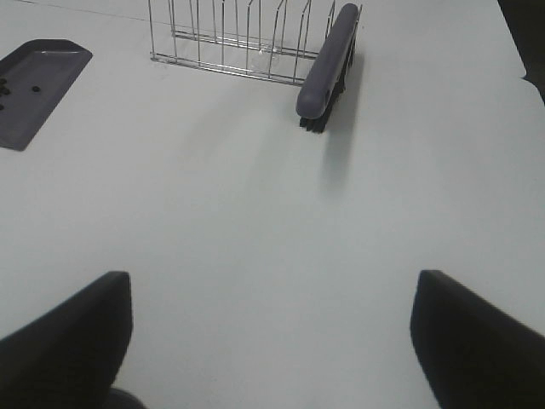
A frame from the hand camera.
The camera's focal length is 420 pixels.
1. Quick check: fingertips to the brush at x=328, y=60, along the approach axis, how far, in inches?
15.7 in.
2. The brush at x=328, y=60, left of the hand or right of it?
Right.
